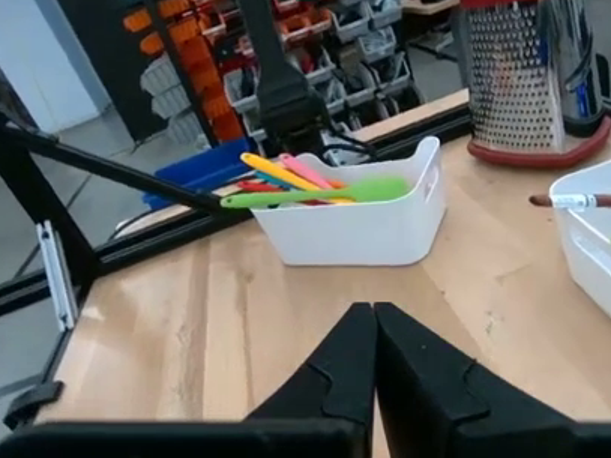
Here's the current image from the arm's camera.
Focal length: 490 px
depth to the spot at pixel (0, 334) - 262.5 cm
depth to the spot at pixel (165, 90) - 258.1 cm
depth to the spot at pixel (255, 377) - 43.7 cm
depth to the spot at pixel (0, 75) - 486.4 cm
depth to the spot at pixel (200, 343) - 50.9 cm
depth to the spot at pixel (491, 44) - 53.3 cm
